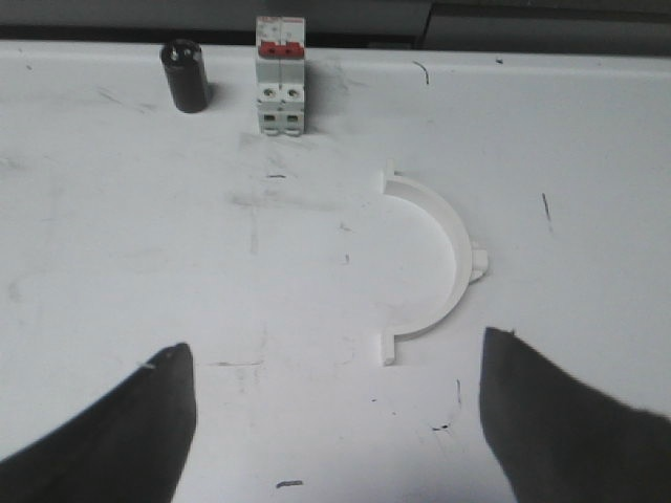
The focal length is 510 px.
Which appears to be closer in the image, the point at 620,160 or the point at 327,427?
the point at 327,427

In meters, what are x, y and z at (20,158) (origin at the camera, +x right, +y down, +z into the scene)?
(-0.233, -0.060, 0.389)

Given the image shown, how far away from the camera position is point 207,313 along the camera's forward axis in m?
0.348

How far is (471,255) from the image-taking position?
1.200 feet

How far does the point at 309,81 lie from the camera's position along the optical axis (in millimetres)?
442

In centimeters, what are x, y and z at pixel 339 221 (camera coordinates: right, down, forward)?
(0.5, -1.3, 38.5)

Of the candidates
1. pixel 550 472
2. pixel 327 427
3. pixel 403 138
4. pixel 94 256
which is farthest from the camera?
pixel 403 138

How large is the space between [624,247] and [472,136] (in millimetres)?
143

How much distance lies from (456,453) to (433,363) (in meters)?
0.056

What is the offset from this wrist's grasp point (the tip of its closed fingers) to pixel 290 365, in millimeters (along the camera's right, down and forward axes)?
(-30, 50, 220)

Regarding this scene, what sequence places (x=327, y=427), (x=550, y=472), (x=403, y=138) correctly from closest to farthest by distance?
(x=550, y=472) < (x=327, y=427) < (x=403, y=138)

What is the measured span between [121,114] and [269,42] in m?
0.139

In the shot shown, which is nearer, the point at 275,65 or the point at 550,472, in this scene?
the point at 550,472

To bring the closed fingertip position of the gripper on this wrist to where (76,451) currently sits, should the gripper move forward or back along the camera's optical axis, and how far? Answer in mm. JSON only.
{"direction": "back", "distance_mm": 43}

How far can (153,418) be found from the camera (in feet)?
0.303

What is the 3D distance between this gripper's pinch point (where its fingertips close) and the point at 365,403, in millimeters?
225

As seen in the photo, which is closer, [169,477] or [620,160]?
[169,477]

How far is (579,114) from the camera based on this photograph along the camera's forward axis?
0.446m

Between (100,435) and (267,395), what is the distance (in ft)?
0.850

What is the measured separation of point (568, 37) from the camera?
0.468m

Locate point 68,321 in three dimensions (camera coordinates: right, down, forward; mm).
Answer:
(-172, 53, 340)

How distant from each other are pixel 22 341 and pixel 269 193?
19.0 cm

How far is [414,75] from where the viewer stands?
453 mm

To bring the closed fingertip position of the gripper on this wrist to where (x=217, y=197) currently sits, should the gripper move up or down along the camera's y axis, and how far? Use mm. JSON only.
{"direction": "up", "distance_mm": 63}

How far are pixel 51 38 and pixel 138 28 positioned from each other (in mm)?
76

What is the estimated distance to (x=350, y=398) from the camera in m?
0.330

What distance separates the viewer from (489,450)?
1.058ft
